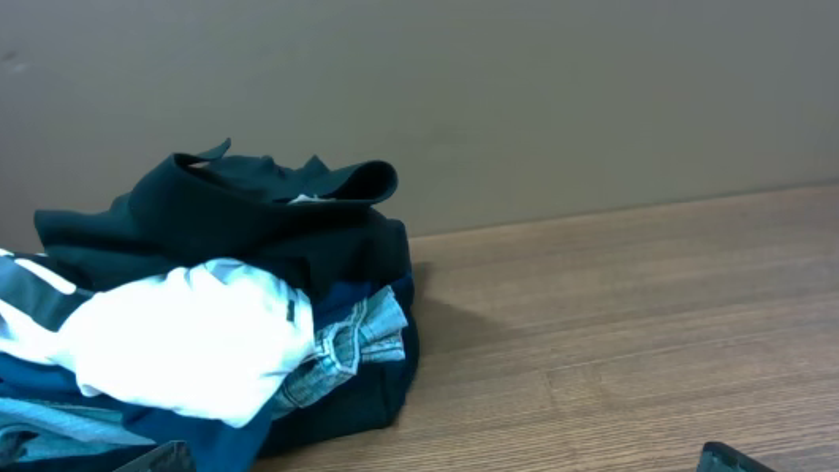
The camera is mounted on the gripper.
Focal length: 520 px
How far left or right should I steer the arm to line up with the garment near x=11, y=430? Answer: Looks like 26.5 cm to the left.
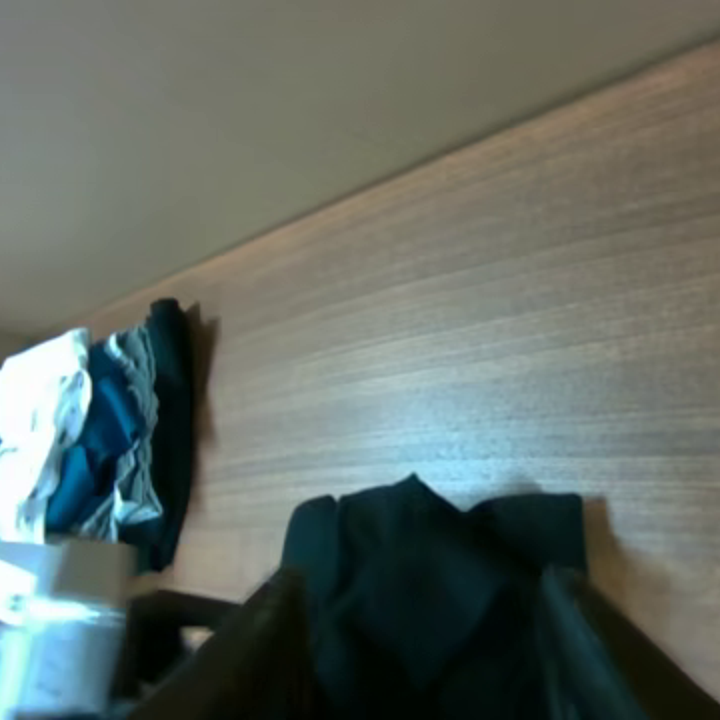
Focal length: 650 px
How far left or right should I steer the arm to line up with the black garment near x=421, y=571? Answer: Looks like 1.1 cm to the left.
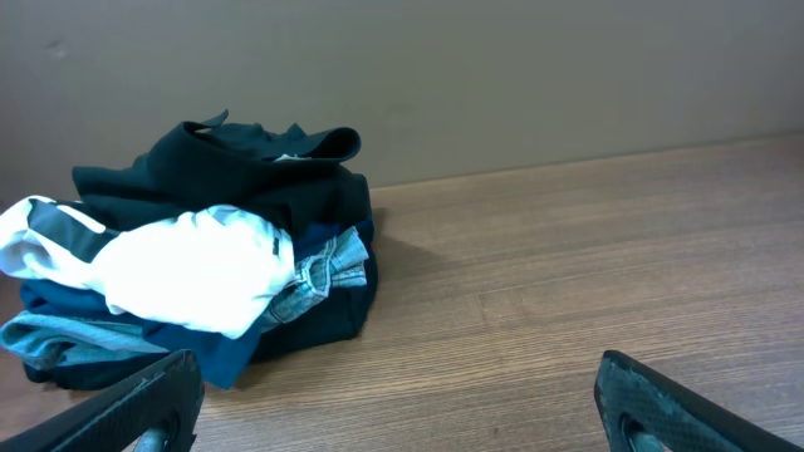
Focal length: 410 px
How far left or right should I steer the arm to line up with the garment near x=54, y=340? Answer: Looks like 26.5 cm to the left.
